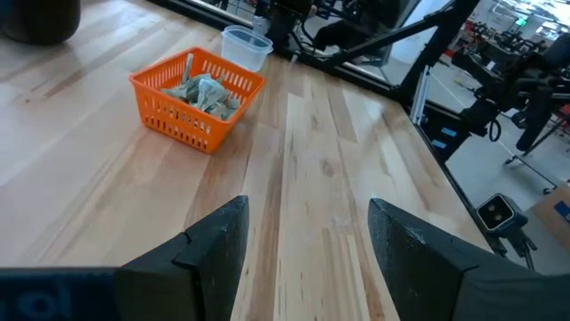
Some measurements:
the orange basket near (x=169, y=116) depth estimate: 30.3 cm
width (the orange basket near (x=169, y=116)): 11.8 cm
